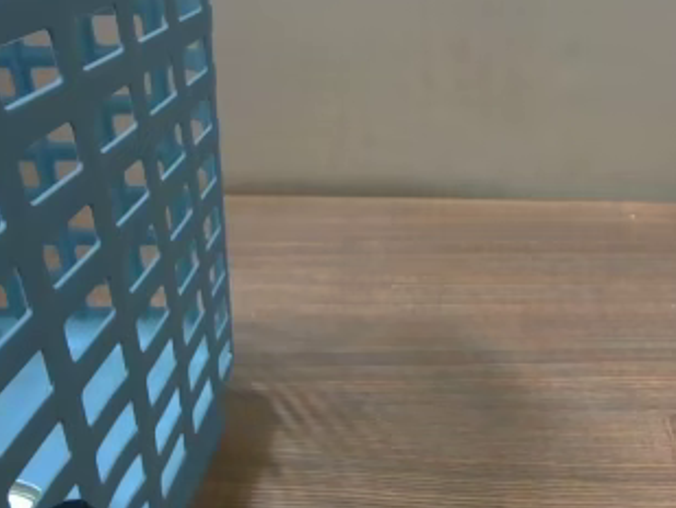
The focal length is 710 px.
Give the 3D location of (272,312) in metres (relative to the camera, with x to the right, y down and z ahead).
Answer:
(-0.041, 0.039, 0.484)

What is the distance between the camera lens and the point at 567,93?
577 mm

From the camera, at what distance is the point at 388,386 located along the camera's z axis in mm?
400

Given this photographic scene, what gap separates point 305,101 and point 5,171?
48.1cm

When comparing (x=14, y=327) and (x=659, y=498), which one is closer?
(x=14, y=327)

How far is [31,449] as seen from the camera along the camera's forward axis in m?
0.18

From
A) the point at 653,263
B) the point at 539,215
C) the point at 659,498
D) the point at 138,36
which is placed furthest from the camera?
the point at 539,215

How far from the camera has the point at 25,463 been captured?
18.2 centimetres

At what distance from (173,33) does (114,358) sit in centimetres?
11.3

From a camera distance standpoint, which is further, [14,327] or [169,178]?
[169,178]

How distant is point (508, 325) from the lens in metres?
0.44

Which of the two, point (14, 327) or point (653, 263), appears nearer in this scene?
point (14, 327)

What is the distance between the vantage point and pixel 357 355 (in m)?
0.43

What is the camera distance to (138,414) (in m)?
0.25

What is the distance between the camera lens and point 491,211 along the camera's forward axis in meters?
0.59

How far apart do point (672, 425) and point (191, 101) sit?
0.905 feet

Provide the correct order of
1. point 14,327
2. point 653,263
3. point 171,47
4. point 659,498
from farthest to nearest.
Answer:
point 653,263
point 659,498
point 171,47
point 14,327

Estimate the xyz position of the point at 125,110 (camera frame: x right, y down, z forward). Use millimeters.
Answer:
(-65, -45, 240)

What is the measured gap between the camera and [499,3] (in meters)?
0.56

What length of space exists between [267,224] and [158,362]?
340 mm

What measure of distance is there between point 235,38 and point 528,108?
9.92 inches

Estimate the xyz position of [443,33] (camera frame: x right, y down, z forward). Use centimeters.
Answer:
(8.7, -17.9, 58.1)

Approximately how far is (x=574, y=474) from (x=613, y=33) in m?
0.38
